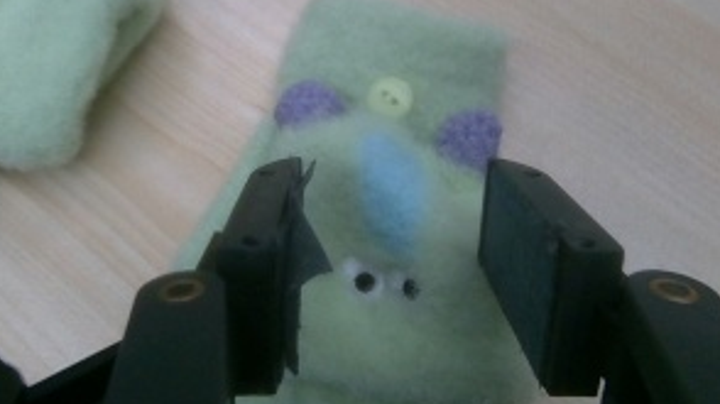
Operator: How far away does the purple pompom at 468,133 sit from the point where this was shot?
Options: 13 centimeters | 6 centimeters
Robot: 13 centimeters
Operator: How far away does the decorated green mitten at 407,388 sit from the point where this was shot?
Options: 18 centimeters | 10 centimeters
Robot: 10 centimeters
